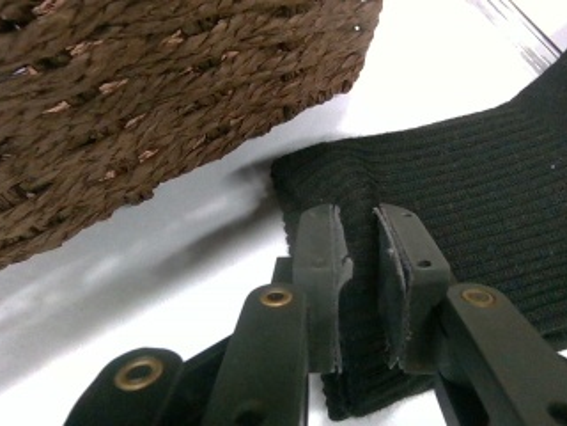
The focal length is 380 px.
Which has the larger distance to the camera, the spot at pixel <548, 244> or the spot at pixel <466, 32>? The spot at pixel <466, 32>.
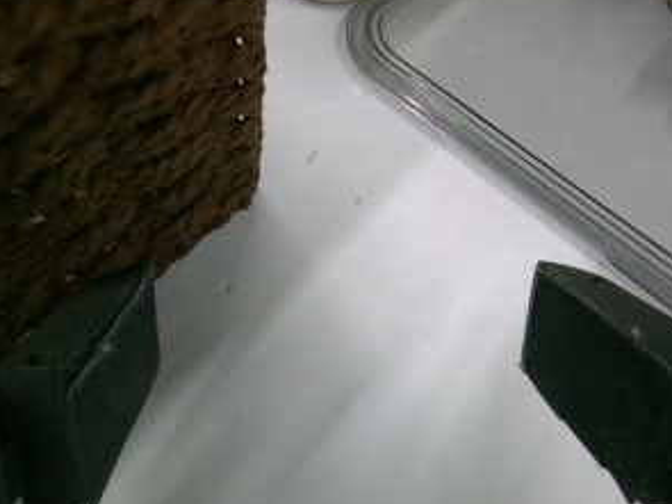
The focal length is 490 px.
Which has the larger distance to the camera, the spot at pixel <470, 477> or the spot at pixel <279, 190>? The spot at pixel <279, 190>.
